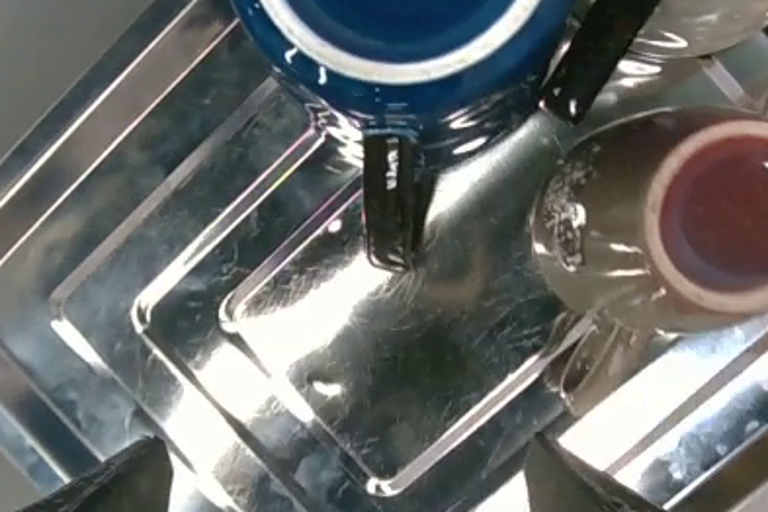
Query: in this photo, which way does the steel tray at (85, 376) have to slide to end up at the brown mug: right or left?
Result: right
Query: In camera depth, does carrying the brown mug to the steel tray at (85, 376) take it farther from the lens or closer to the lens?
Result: farther
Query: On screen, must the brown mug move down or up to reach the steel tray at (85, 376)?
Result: down
